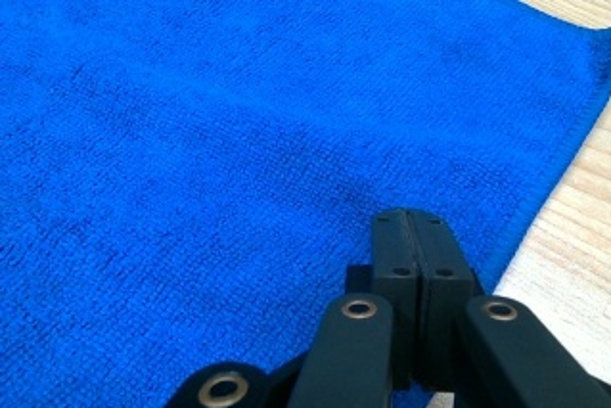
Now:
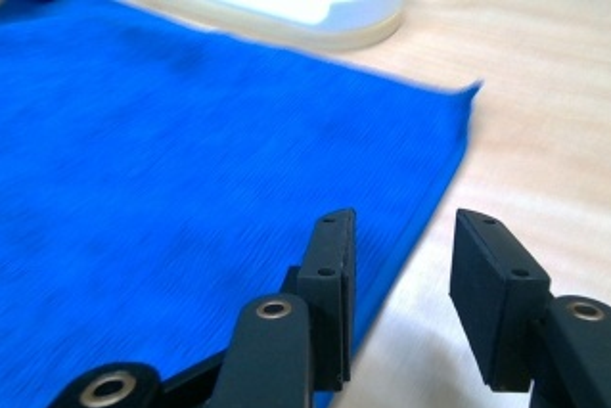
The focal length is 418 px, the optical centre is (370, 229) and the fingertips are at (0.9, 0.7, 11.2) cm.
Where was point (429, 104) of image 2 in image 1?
[568, 39]
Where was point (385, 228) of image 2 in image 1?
[522, 168]
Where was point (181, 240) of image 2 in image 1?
[292, 145]
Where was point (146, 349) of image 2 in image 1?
[260, 258]
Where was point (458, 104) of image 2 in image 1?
[602, 44]
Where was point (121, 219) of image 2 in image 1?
[222, 112]
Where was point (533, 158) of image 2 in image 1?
out of view
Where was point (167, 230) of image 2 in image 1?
[276, 132]
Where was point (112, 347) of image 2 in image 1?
[221, 250]
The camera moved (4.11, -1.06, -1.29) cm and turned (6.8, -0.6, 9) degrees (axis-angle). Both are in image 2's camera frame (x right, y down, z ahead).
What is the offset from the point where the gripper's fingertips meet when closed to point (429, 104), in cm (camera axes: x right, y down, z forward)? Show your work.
Match in image 1: (568, 39)
Lens distortion: small
Without the rotation = (568, 39) rotated by (-6.8, 0.6, -9) degrees = (537, 68)
Disparity in x = 537 − 429 = 108 px
Pixels from centre = 537 − 370 = 167 px
Depth = (focal length × move right − pixels from centre × move ahead) ÷ disparity = (418 × 4.11 − 167 × (-1.29)) ÷ 108 = (1717.98 − (-215.43)) ÷ 108 = 1933.41 ÷ 108 = 17.9 cm
Right of the camera = (x − centre x) × depth ÷ focal length = (429 − 370) × 17.9 ÷ 418 = 2.5 cm
Down from the camera = (y − centre y) × depth ÷ focal length = (104 − 229) × 17.9 ÷ 418 = -5.4 cm
Offset = (right, down, depth) − fingertips = (2.5, -5.4, 17.9) − (0.9, 0.7, 11.2) = (1.6, -6.1, 6.7) cm
Between the fingers? no
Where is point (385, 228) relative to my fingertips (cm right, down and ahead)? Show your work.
Match in image 1: (522, 168)
Lens distortion: small
Without the rotation = (522, 168) rotated by (-6.8, 0.6, -9) degrees = (517, 195)
Disparity in x = 517 − 385 = 132 px
Pixels from centre = 517 − 370 = 147 px
Depth = (focal length × move right − pixels from centre × move ahead) ÷ disparity = (418 × 4.11 − 147 × (-1.29)) ÷ 132 = (1717.98 − (-189.63)) ÷ 132 = 1907.61 ÷ 132 = 14.5 cm
Right of the camera = (x − centre x) × depth ÷ focal length = (385 − 370) × 14.5 ÷ 418 = 0.5 cm
Down from the camera = (y − centre y) × depth ÷ focal length = (228 − 229) × 14.5 ÷ 418 = 0.0 cm
Offset = (right, down, depth) − fingertips = (0.5, 0.0, 14.5) − (0.9, 0.7, 11.2) = (-0.4, -0.7, 3.3) cm
Between the fingers? no
